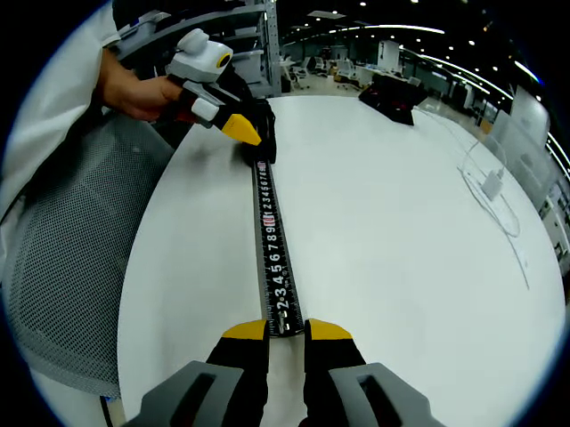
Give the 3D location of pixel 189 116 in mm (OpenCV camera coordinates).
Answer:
(-143, -159, 212)

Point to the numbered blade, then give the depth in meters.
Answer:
(270, 241), 0.161 meters

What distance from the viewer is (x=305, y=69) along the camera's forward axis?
3.662 metres

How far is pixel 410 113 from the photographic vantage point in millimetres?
352

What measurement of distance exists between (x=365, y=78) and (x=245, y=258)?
4.343m

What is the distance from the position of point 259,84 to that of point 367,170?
45.70 inches

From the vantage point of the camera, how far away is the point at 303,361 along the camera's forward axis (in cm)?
11.1

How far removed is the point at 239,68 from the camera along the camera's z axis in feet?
2.866

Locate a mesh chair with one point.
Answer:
[71,268]

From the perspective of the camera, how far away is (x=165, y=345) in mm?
114

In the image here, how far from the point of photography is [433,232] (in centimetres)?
17.0

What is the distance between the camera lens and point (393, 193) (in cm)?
20.6

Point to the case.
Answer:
(264, 143)

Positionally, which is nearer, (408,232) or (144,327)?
(144,327)

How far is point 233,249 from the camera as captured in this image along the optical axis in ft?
0.561

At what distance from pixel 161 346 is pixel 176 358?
0.019m

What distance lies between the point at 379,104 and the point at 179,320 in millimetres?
623

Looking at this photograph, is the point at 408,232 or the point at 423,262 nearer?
the point at 423,262

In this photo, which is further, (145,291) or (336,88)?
(336,88)

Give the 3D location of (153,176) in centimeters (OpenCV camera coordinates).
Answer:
(-24.7, -9.1, 27.5)
